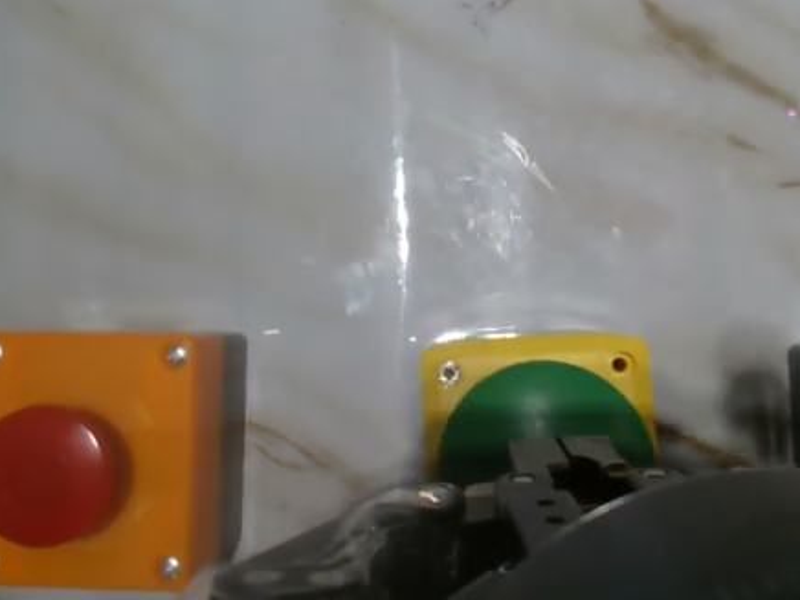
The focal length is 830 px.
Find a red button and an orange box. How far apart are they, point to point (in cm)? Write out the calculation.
Red button: pixel (43, 465), depth ≈ 23.7 cm
Orange box: pixel (156, 382), depth ≈ 25.8 cm
Difference in the image plane ≈ 3.3 cm
Depth difference = 25.8 − 23.7 = 2.1 cm
Straight-line distance = √(difference in the image plane² + depth difference²) = √(3.3² + 2.1²) = 3.9 cm
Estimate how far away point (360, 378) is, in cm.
32.0
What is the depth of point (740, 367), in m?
0.316
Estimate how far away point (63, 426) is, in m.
0.239
